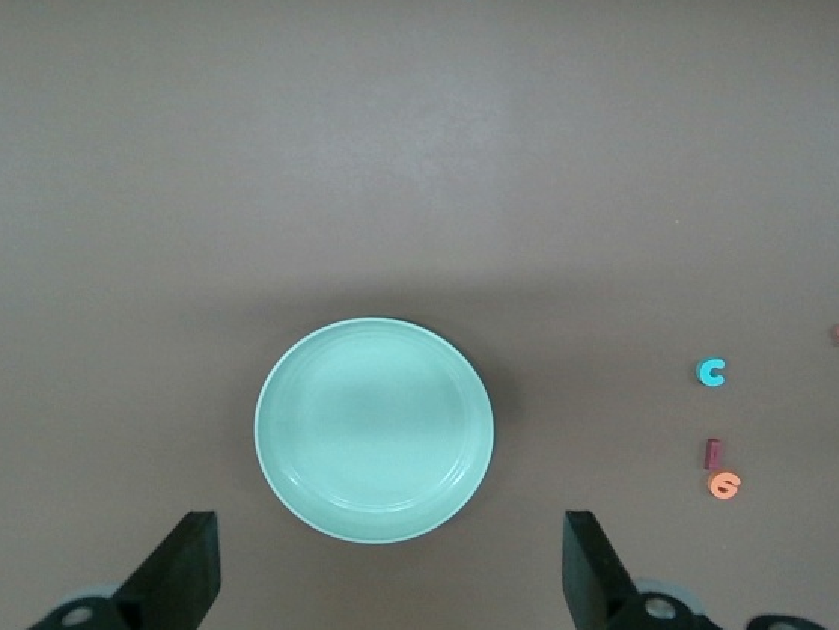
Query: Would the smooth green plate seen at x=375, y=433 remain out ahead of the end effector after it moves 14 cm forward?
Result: yes
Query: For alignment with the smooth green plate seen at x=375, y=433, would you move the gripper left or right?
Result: left
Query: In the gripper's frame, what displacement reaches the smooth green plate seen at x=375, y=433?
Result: left: 3.6 cm / down: 7.9 cm / forward: 33.3 cm
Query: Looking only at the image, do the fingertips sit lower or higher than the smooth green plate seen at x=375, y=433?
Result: lower
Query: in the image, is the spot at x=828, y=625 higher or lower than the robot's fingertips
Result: lower
